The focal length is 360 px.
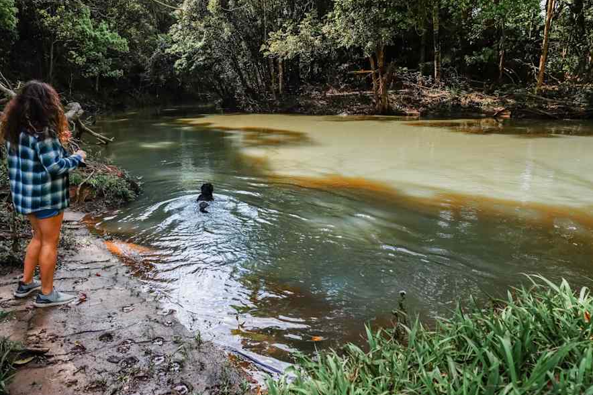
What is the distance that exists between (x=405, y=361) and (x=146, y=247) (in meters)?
3.65

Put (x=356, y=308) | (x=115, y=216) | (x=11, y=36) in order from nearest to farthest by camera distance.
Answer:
(x=356, y=308), (x=115, y=216), (x=11, y=36)

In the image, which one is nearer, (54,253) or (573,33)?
(54,253)

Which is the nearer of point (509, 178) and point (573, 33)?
point (509, 178)

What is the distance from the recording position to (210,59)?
22481mm

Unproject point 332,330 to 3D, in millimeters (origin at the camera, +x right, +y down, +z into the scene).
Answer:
(264, 1062, 3105)

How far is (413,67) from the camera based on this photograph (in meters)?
20.7

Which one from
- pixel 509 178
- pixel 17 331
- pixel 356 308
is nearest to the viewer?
pixel 17 331

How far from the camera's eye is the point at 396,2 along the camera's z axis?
48.5ft

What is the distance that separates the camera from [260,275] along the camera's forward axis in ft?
13.2

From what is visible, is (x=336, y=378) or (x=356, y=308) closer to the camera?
(x=336, y=378)

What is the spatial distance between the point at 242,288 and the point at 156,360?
1409mm

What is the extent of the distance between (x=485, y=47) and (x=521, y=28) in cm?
154

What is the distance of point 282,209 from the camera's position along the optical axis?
600 centimetres

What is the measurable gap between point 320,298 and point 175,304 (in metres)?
1.35

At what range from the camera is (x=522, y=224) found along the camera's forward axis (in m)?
5.27

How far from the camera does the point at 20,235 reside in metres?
3.29

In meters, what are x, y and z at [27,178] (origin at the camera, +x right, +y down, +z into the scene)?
(-1.96, -0.14, 2.45)

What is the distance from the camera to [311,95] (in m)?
22.4

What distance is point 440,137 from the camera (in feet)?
41.7

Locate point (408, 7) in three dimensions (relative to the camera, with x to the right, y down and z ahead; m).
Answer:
(4.52, -7.83, 14.86)

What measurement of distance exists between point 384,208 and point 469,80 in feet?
51.8

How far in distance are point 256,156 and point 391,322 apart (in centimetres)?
762
